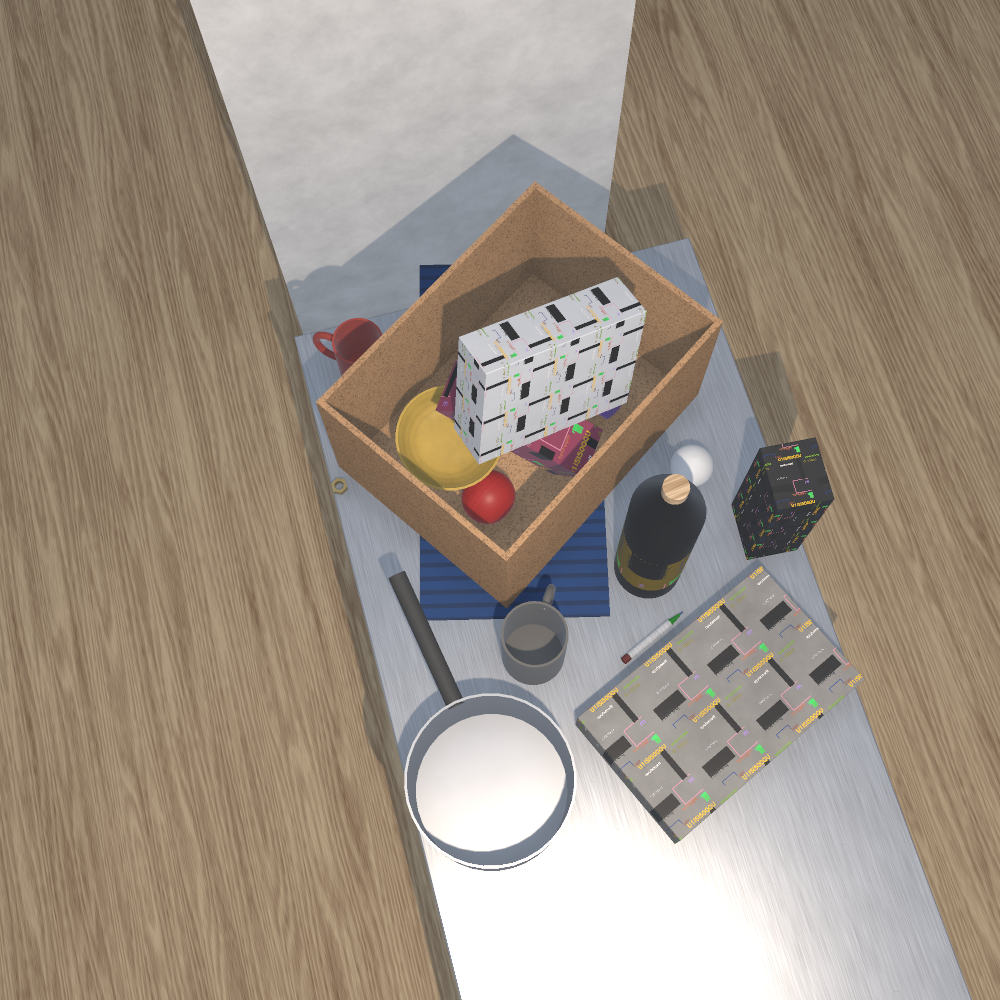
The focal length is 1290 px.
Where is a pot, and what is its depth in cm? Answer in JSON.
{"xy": [484, 767], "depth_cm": 160.5}
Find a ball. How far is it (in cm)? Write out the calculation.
Pixel: (692, 463)
Edge pixels: (674, 453), (711, 473)
Apparent span = sqrt((711 - 674)^2 + (473 - 453)^2) = 42 px
Actual span ≈ 5.6 cm
Depth = focal length * actual span / apparent span = 1290 * 5.6 / 42 = 172.0 cm
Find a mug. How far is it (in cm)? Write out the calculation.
Pixel: (534, 640)
Edge pixels: (522, 604), (547, 681)
Apparent span = sqrt((547 - 522)^2 + (681 - 604)^2) = 81 px
Actual span ≈ 10.1 cm
Depth = focal length * actual span / apparent span = 1290 * 10.1 / 81 = 160.9 cm
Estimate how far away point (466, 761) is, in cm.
160.8
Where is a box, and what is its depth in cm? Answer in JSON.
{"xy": [781, 498], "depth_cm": 150.1}
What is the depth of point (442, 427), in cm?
168.1
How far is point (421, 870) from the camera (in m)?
2.179
